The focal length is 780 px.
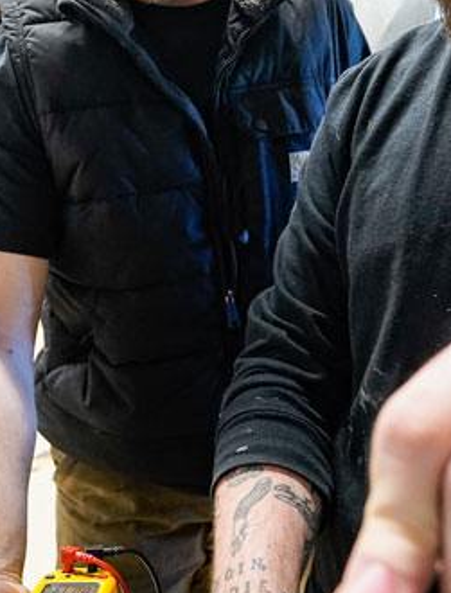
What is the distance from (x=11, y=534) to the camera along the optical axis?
1.00 m

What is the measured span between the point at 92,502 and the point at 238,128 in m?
0.67

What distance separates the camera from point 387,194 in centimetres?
78

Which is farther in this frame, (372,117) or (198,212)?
(198,212)

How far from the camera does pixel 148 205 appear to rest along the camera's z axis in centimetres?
117

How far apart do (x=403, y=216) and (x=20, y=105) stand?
2.12 feet

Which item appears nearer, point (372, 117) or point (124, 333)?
point (372, 117)

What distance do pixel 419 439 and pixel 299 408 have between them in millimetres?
553

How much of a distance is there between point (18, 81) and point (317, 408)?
0.65 meters

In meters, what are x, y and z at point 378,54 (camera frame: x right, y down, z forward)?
(0.18, -0.29, 0.92)

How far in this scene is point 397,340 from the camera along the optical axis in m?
0.74

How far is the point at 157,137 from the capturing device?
3.81ft

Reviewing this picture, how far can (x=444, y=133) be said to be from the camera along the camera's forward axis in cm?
77

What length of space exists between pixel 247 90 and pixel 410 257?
1.76 ft

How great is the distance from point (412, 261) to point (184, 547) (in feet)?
2.64

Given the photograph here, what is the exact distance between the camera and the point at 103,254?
119cm

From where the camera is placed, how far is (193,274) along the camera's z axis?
3.94ft

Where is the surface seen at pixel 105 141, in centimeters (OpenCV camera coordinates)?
(-16, -22, 115)

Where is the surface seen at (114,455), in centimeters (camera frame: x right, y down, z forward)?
(-18, 26, 128)

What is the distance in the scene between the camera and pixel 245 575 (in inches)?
28.3
